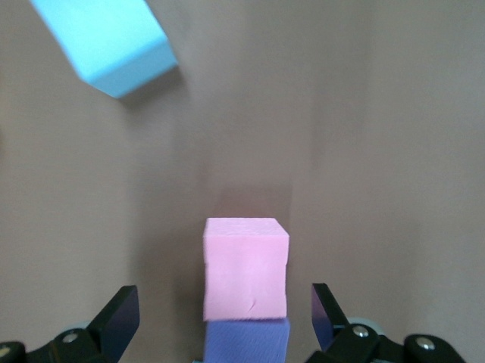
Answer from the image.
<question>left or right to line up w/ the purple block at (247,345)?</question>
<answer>Looks like right.</answer>
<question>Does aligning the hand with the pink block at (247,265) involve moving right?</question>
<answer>yes</answer>
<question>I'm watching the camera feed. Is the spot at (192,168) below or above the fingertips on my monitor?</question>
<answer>The spot at (192,168) appears above the fingertips in the shot.</answer>
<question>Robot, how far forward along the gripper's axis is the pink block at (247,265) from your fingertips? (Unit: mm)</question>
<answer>About 43 mm along the axis.</answer>
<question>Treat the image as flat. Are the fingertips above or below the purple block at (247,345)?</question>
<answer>The fingertips appear above the purple block at (247,345) in the image.</answer>
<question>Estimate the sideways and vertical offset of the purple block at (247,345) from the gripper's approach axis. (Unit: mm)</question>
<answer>Move 14 mm right and 64 mm down.</answer>
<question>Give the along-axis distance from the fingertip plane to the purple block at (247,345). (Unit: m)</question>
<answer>0.040 m in the pointing direction.</answer>
